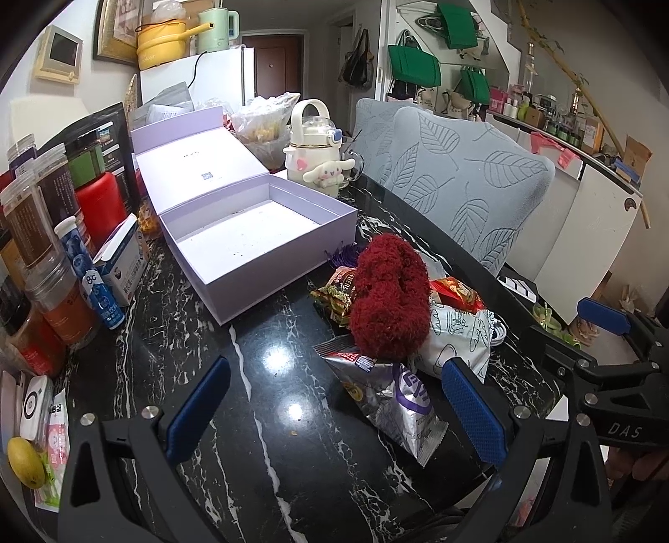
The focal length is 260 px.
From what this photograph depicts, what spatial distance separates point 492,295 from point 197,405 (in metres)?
0.360

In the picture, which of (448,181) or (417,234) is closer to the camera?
(417,234)

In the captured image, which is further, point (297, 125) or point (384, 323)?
point (297, 125)

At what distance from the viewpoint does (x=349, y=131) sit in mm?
2408

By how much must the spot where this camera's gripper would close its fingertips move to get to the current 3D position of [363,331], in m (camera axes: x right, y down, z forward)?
(0.020, -0.002, 0.037)

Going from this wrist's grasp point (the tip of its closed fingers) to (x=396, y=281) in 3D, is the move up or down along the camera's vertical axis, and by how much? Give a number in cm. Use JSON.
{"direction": "up", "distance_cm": 3.5}

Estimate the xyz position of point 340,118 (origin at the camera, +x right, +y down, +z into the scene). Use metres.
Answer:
(0.088, -1.877, 2.503)

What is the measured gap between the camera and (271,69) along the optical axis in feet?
8.909

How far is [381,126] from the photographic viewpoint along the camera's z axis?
870mm

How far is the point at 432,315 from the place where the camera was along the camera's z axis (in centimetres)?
21.5

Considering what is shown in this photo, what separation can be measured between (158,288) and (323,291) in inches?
9.12

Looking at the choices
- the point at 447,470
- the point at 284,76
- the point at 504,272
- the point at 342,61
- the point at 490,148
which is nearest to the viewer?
the point at 447,470

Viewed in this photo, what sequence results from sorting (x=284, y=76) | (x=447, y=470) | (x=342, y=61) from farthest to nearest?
(x=284, y=76) > (x=342, y=61) > (x=447, y=470)

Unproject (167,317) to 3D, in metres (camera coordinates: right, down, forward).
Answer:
(-0.198, 0.041, 0.260)

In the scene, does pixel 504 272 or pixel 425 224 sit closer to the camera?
pixel 425 224

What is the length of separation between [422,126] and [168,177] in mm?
583

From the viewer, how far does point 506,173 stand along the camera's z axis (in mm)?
380

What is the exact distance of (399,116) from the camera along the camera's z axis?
551mm

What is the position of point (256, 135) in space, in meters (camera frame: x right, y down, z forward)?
(-0.185, -0.356, 0.530)

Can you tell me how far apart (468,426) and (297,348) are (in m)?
0.188

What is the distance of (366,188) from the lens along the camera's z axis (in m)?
0.546

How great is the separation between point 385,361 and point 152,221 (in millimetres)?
437

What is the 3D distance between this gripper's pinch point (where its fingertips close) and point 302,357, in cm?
11.6

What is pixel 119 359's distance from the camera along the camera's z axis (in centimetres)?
20.7

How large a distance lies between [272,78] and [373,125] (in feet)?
10.585

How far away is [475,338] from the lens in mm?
196

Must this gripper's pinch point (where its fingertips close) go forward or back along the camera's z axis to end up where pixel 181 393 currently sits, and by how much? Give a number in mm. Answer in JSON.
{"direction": "back", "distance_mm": 57}
